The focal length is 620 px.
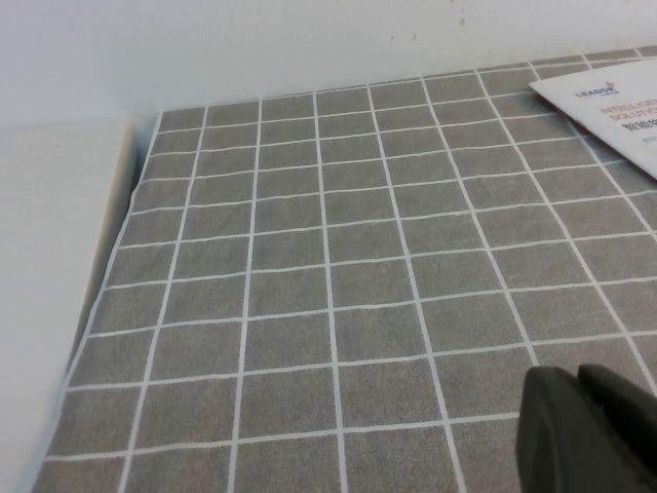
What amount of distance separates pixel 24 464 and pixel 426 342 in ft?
0.674

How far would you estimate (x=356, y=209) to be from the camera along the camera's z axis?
43.0cm

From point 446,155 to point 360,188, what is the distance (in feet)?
0.247

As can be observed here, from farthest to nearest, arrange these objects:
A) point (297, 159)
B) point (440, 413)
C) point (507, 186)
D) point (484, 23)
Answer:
point (484, 23), point (297, 159), point (507, 186), point (440, 413)

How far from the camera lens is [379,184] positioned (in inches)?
17.76

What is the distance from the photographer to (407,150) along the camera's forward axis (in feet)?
1.584

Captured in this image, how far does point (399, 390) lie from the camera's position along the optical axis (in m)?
0.307

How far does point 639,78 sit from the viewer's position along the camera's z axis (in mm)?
524

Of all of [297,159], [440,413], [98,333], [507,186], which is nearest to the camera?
[440,413]

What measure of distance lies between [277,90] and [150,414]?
357 millimetres

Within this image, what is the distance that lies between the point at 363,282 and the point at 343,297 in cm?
1.7

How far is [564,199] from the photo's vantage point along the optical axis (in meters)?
0.413

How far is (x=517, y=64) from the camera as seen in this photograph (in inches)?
22.73

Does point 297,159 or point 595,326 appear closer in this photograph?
point 595,326

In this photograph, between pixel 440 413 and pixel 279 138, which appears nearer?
pixel 440 413

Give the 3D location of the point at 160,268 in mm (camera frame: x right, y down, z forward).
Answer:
(-105, 9, 399)

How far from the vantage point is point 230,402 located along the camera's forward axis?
31.1 centimetres

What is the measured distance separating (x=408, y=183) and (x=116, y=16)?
0.928 ft

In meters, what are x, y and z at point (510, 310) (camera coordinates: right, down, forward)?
(0.102, 0.031, 0.342)

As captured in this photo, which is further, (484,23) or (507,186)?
(484,23)

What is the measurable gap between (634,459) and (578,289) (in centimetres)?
28.8

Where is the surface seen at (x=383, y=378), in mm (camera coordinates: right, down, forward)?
(30, 63, 313)

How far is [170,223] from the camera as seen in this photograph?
436 millimetres
